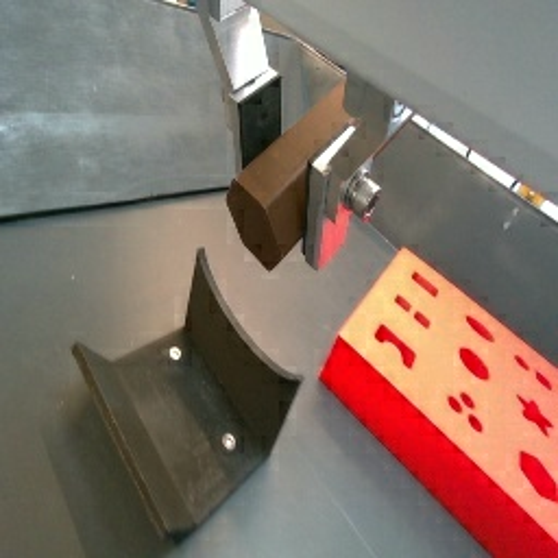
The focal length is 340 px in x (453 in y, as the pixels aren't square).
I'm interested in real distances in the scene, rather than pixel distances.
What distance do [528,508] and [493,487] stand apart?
2.5 cm

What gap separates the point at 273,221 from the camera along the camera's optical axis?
0.121 meters

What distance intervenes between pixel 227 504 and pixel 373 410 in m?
0.152

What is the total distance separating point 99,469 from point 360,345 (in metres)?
0.226

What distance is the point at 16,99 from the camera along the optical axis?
34.4cm

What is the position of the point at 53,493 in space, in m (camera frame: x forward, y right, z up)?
(0.211, -0.137, -0.101)

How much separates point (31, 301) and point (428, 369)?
1.201 ft

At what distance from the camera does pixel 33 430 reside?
22.9 cm

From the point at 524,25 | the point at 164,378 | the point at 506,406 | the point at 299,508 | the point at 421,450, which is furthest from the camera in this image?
the point at 506,406

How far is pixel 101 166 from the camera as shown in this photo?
0.394 m

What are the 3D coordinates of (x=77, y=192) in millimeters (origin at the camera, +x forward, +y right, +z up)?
(374, -216, 72)

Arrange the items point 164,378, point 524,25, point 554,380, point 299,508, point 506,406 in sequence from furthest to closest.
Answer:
point 554,380, point 506,406, point 164,378, point 299,508, point 524,25

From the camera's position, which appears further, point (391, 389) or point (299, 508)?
point (391, 389)

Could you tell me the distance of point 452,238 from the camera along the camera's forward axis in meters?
0.550

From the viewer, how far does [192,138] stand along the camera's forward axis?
48.6cm

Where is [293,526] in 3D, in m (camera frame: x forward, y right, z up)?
(0.248, 0.015, -0.137)

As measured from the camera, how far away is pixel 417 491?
30.3cm

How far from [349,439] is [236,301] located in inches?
6.23

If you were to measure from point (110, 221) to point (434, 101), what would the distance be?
391mm

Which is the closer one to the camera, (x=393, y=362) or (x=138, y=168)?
(x=393, y=362)

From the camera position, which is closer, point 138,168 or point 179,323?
point 179,323

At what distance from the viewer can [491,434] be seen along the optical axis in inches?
11.97

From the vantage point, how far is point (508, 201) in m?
0.508
